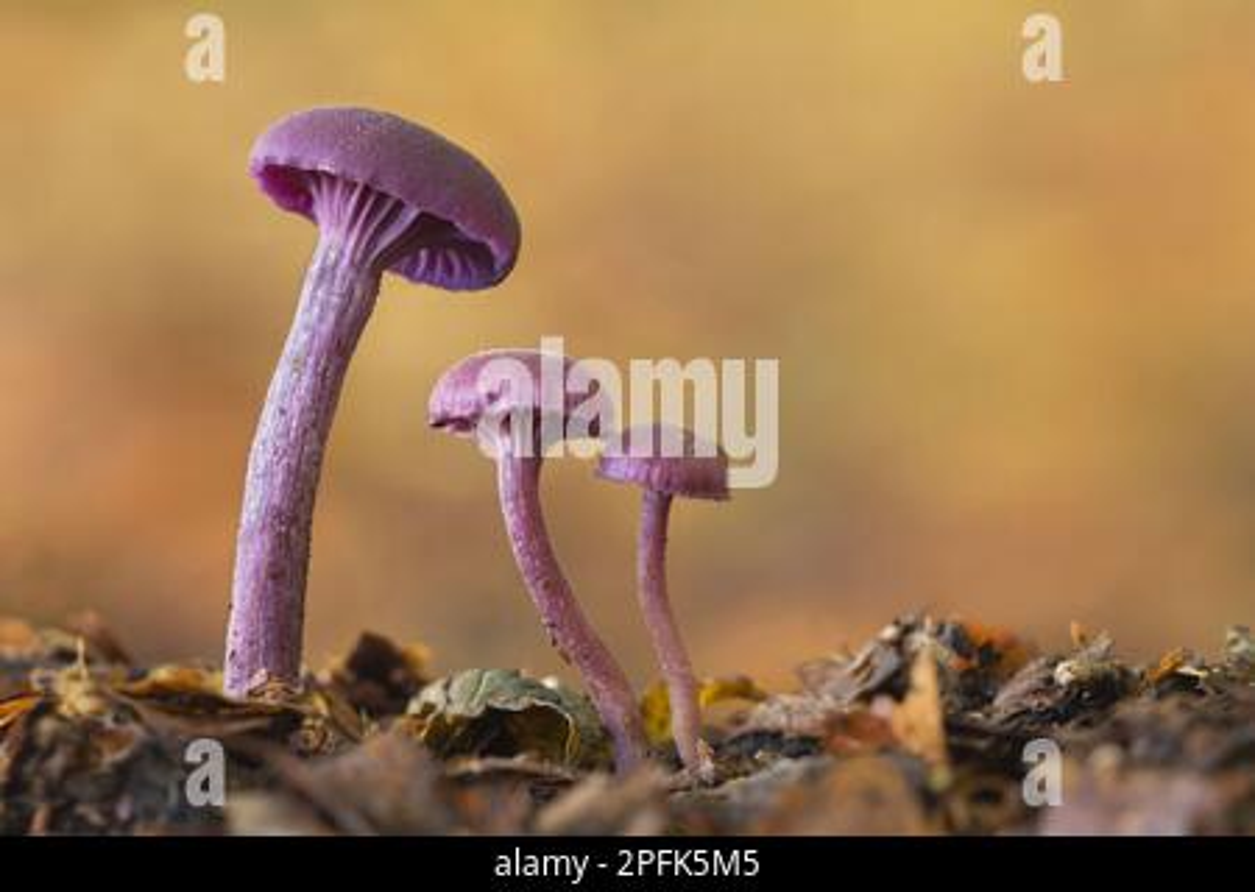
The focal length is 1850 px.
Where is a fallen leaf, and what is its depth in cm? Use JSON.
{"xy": [506, 717], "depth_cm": 23.4}
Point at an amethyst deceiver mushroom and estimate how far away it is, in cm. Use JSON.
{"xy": [358, 243], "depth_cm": 25.1}
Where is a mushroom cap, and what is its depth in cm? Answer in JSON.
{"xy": [402, 179], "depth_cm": 23.3}
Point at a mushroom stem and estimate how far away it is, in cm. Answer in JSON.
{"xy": [291, 469], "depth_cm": 24.4}
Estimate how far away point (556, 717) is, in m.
0.235
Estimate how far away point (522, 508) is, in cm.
25.3
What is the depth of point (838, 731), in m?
0.183
